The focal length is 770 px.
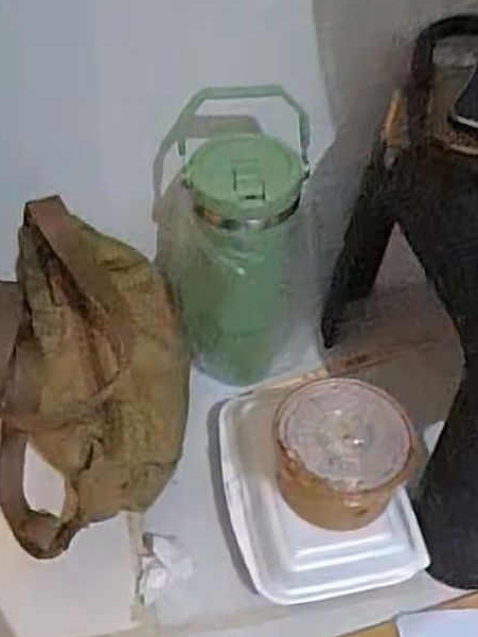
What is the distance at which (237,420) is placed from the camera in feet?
2.132

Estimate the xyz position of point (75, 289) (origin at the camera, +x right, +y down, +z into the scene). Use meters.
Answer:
(-0.142, -0.025, 0.667)

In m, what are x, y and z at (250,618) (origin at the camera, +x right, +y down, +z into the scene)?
(0.009, 0.229, 0.588)

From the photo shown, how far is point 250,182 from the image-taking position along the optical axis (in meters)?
0.582

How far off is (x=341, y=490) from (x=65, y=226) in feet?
0.981

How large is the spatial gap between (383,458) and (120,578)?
0.767 ft

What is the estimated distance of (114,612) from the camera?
59.6cm

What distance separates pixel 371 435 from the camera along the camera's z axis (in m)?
0.559

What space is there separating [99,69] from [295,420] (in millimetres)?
345

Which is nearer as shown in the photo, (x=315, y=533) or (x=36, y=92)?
(x=315, y=533)

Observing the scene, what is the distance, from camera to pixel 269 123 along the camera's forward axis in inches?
24.94

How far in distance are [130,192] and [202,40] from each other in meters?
0.263

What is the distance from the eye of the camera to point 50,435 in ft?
1.932

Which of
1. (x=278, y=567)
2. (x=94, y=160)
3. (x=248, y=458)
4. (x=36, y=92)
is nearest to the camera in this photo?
(x=278, y=567)

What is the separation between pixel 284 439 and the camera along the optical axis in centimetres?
55.9

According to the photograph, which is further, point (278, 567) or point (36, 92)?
point (36, 92)

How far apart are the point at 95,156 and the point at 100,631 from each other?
0.468m

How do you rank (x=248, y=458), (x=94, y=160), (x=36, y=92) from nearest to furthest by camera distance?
(x=248, y=458), (x=36, y=92), (x=94, y=160)

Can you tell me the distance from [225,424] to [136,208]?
0.332 metres

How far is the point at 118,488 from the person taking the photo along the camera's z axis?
559 millimetres

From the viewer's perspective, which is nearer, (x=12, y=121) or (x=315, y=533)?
(x=315, y=533)

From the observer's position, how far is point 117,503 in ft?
1.850

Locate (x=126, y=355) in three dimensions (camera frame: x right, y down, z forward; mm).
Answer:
(-102, 34, 695)
